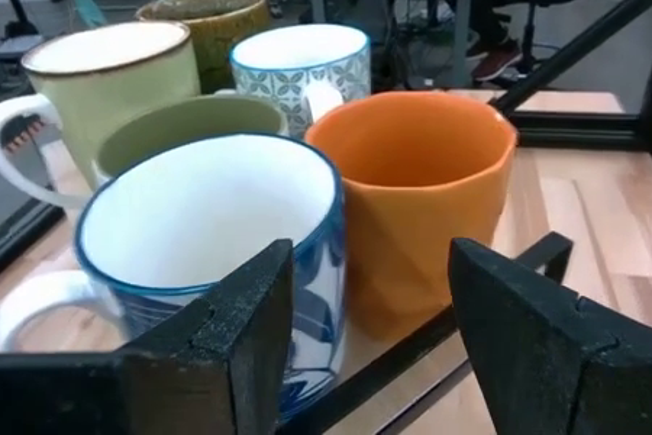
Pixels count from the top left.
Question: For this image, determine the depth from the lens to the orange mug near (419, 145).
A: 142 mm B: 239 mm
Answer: B: 239 mm

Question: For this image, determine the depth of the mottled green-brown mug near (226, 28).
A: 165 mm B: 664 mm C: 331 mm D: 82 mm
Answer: C: 331 mm

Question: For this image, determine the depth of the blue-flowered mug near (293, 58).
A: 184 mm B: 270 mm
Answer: B: 270 mm

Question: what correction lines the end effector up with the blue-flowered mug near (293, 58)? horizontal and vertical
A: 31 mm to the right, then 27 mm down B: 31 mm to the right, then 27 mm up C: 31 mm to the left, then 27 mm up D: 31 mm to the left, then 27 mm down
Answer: C: 31 mm to the left, then 27 mm up

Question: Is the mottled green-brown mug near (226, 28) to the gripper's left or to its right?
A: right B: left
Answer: B: left

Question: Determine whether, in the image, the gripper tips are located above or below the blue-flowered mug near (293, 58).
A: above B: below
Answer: B: below

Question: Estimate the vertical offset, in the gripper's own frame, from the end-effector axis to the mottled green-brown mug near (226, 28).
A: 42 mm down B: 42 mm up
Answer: B: 42 mm up

